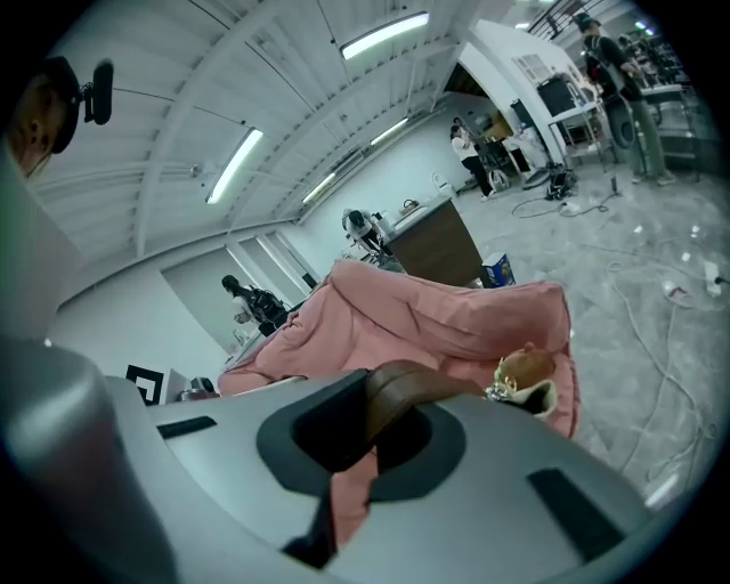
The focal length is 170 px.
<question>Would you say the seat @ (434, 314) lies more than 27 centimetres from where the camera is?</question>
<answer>yes</answer>
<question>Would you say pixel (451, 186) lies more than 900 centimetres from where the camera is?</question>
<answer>no</answer>
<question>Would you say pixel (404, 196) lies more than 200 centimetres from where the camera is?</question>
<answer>yes</answer>
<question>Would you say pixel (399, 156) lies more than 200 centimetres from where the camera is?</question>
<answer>yes</answer>
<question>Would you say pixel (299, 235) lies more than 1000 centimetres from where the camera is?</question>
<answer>no</answer>
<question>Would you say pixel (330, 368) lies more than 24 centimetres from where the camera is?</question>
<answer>yes</answer>
